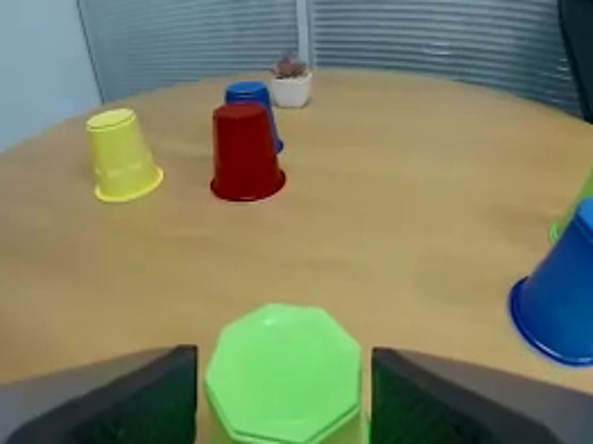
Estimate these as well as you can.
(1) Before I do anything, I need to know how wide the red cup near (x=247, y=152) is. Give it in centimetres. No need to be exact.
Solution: I'd estimate 5 cm.
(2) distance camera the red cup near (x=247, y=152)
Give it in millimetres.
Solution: It's roughly 302 mm from the lens.
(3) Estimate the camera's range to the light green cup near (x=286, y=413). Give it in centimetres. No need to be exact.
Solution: 10 cm.
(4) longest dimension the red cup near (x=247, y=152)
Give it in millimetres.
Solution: Best guess, 89 mm.
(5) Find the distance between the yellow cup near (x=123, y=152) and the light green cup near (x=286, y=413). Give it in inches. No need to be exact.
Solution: Roughly 11 in.
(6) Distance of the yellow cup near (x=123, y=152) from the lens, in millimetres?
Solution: I'd say 316 mm.
